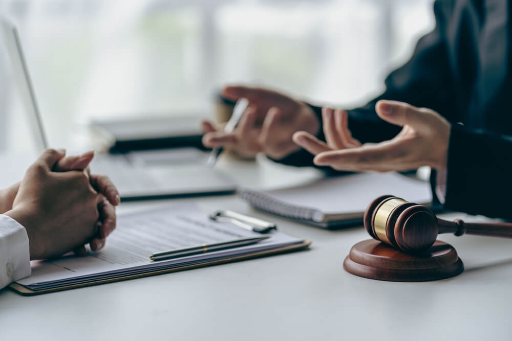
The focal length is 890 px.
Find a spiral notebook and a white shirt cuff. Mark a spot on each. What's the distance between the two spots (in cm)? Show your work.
Spiral notebook: pixel (337, 198), depth ≈ 97.6 cm
White shirt cuff: pixel (441, 185), depth ≈ 89.9 cm
Difference across the image ≈ 10.0 cm
Depth difference = 97.6 − 89.9 = 7.7 cm
Distance = √(difference across the image² + depth difference²) = √(10.0² + 7.7²) = 12.6 cm
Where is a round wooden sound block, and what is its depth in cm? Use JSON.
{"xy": [402, 263], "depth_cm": 72.7}
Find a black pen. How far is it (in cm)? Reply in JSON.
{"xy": [205, 249], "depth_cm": 78.8}
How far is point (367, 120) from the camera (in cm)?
113.4
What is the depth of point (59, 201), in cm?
78.0
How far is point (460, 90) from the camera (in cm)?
115.2
